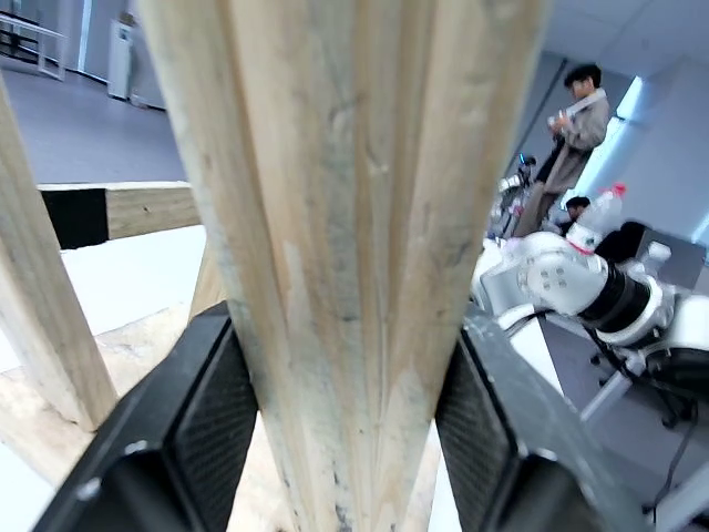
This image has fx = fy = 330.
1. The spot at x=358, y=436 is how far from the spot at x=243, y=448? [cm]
2.6 cm
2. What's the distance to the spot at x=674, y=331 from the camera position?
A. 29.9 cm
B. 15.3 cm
A.
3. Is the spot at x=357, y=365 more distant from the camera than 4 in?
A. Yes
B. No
B.
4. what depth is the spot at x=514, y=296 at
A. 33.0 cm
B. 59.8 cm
A.
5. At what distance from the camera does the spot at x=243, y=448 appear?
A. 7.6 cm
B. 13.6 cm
A.
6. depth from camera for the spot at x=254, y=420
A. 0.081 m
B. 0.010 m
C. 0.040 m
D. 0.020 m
A.
